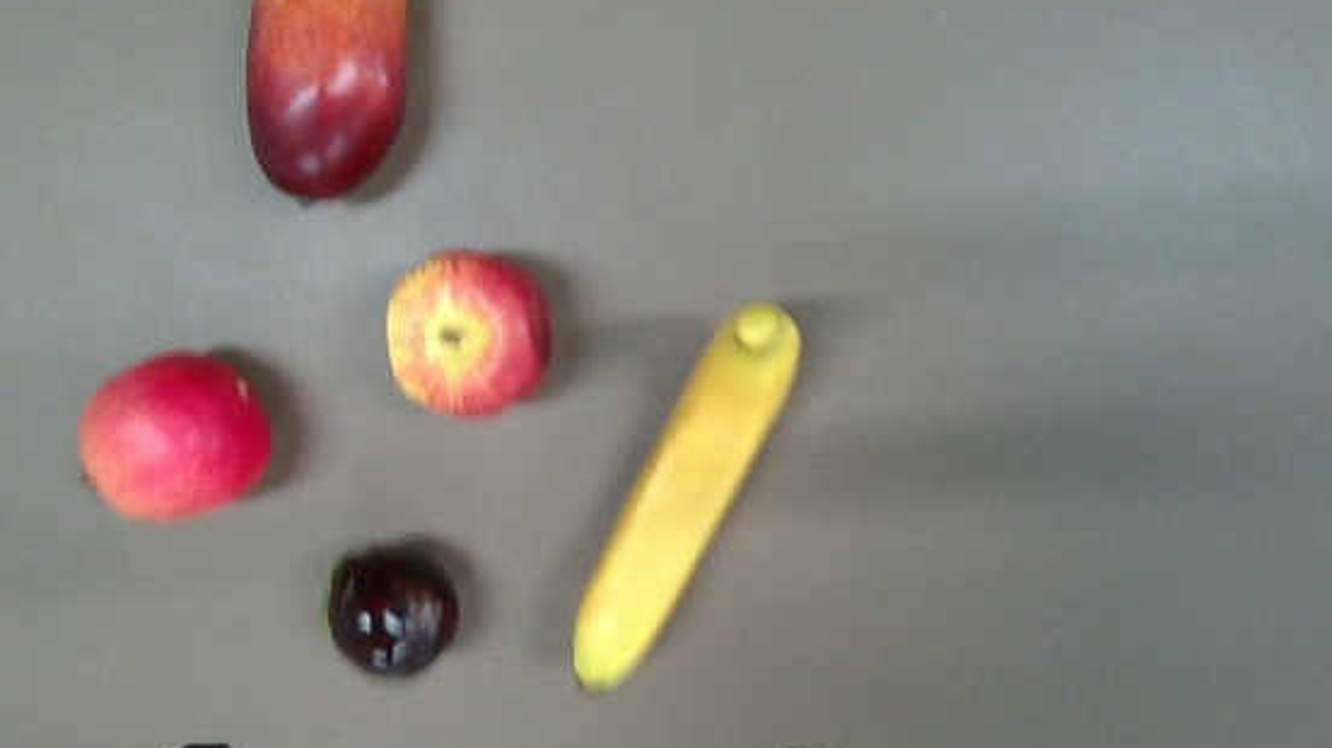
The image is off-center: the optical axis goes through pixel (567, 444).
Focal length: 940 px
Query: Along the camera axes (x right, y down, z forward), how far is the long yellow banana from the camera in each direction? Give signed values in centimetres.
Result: [6.7, -1.9, 37.3]
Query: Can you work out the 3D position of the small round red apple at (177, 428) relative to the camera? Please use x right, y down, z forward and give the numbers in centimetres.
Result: [-16.5, -0.7, 39.5]
